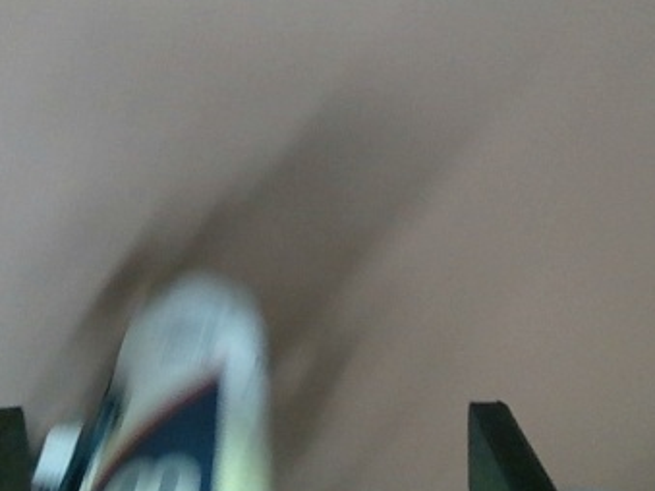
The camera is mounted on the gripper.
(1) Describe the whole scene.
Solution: A blurry view shows a plain greyish-beige surface with a soft diagonal shadow across it. At the lower left is a rounded whitish object with a dark blue, red-edged patch, next to a smaller white and dark item. Dark gripper tips poke in at the bottom edge.
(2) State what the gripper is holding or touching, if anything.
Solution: The gripper doesn't appear to be holding anything, though the blurry whitish object is near its left tip.
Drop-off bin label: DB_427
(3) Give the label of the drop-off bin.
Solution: The drop-off bin's label is DB_427.
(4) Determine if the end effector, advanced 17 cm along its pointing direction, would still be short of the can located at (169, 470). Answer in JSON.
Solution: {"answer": false}
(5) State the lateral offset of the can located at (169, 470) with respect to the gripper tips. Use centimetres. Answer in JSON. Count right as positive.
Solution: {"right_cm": -3.8}
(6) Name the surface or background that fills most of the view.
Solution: A plain greyish-beige surface
